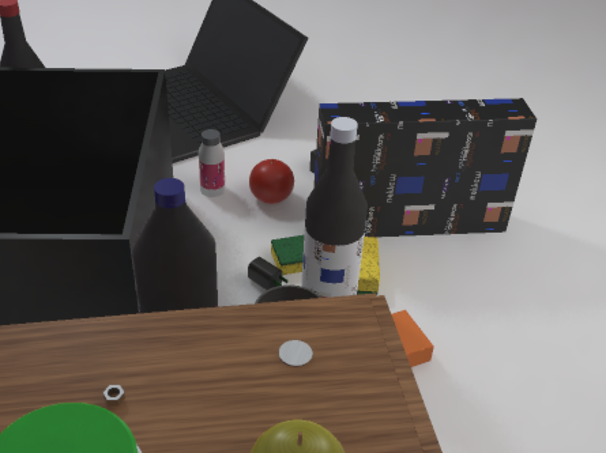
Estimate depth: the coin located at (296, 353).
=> 0.570 m from the camera.
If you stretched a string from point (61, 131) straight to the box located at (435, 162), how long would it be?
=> Just about 0.577 m.
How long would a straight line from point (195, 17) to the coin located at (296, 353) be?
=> Around 1.406 m.
